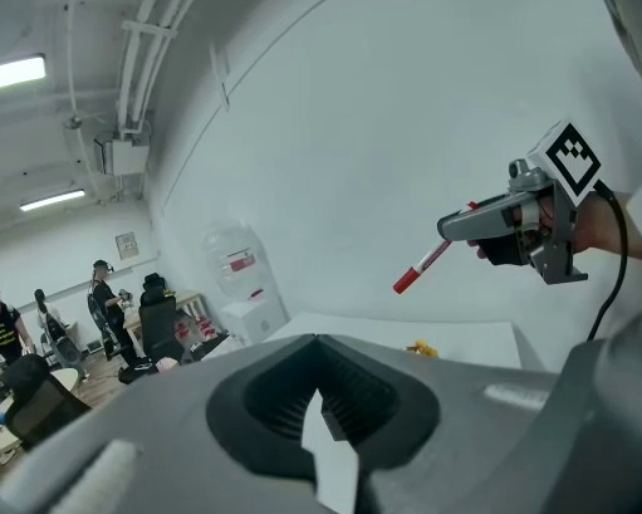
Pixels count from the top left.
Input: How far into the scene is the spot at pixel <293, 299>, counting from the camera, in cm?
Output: about 110.0 cm
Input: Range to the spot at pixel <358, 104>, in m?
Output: about 0.538 m
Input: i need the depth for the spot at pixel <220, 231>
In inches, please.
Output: about 38.4 in
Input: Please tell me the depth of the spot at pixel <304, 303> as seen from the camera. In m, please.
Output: about 1.053 m
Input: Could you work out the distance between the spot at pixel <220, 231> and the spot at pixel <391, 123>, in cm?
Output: about 96.9 cm
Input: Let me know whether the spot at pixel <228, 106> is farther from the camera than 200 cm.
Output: no
